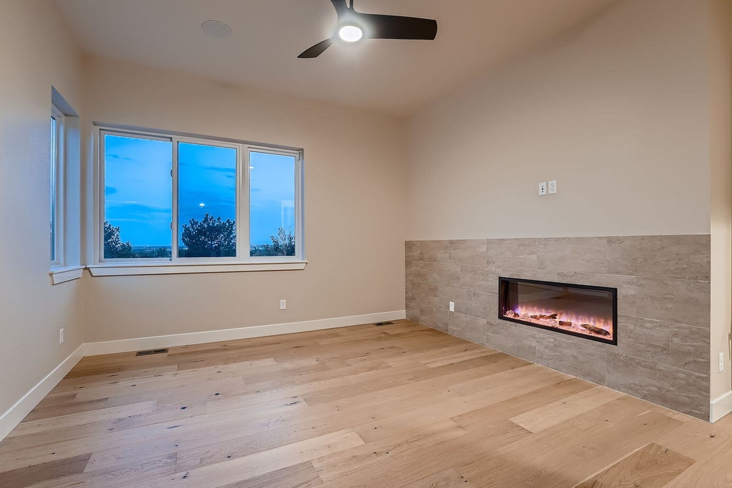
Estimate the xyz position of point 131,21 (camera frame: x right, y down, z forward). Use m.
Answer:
(-1.84, -1.75, 2.70)

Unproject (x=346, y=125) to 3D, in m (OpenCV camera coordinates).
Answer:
(-0.25, -1.54, 4.50)

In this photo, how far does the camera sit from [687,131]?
2.17 m

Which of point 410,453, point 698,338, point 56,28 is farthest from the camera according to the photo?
point 56,28

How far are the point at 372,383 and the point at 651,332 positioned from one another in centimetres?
193

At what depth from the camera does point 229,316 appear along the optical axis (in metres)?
3.85

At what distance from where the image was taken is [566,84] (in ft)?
9.36

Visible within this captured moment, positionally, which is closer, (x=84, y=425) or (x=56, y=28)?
(x=84, y=425)

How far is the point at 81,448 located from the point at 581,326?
3.38 m

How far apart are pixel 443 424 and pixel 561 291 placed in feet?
5.30

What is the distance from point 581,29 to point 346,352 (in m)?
3.41

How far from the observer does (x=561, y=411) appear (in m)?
2.25

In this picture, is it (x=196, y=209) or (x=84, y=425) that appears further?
(x=196, y=209)

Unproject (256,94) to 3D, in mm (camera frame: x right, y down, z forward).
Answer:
(-1253, -1705, 3947)

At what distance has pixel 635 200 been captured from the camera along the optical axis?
243cm

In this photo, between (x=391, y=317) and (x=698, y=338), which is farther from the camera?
(x=391, y=317)

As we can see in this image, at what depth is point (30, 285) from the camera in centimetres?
223

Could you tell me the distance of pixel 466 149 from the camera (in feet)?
12.7

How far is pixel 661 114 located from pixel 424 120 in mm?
2667

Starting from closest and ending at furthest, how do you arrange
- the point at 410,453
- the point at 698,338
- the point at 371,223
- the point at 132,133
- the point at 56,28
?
the point at 410,453
the point at 698,338
the point at 56,28
the point at 132,133
the point at 371,223

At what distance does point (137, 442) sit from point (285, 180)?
3.08 meters

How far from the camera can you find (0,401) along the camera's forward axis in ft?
6.22

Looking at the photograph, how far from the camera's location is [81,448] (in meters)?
1.83
